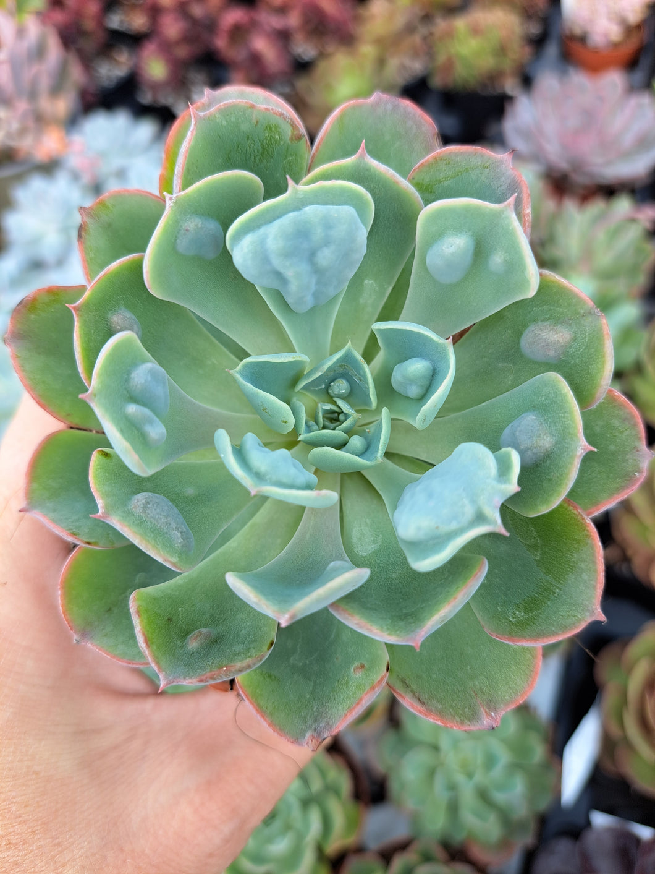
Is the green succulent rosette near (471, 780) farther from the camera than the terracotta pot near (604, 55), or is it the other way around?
terracotta pot
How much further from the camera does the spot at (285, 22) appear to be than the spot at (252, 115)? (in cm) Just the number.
35.5
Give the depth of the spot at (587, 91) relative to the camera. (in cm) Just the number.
55.6
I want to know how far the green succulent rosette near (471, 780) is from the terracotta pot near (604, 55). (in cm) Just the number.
48.3
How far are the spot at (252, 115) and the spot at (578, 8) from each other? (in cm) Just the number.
45.7
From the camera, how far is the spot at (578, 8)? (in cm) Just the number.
64.6
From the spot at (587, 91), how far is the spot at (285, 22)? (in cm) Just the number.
21.4
